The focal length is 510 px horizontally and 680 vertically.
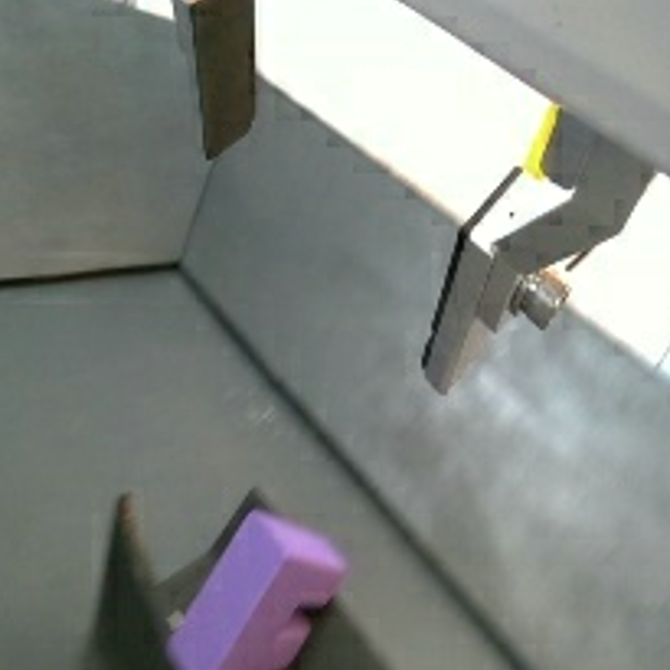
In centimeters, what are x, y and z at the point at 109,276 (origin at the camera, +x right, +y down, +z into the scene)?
(-21.7, -4.3, 47.6)

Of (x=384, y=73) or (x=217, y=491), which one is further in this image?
(x=384, y=73)

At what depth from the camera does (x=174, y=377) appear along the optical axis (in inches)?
16.36

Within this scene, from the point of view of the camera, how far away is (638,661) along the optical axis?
1.141ft

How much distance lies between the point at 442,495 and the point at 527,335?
0.128m

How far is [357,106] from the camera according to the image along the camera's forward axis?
62.6cm

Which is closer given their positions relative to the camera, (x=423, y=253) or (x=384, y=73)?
(x=423, y=253)

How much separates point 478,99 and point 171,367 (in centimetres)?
37.9

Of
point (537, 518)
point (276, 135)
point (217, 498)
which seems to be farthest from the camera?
point (276, 135)

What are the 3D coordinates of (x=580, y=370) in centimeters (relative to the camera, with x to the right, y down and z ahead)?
(19.5, 2.1, 42.5)

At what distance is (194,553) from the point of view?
0.309 m

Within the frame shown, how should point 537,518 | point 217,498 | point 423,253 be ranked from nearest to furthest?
point 217,498
point 537,518
point 423,253

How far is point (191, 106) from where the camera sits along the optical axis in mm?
557

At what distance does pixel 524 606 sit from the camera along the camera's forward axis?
367 millimetres

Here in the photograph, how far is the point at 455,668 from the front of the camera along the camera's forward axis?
338mm

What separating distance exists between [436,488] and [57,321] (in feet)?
1.049

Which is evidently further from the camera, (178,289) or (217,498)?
(178,289)

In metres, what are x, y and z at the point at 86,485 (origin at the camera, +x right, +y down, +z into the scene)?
(-0.155, 0.071, 0.307)

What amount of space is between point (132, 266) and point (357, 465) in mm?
263

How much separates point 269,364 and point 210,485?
0.433ft

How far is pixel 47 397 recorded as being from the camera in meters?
0.340

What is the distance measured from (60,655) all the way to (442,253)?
382mm

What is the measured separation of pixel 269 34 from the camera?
0.697 metres
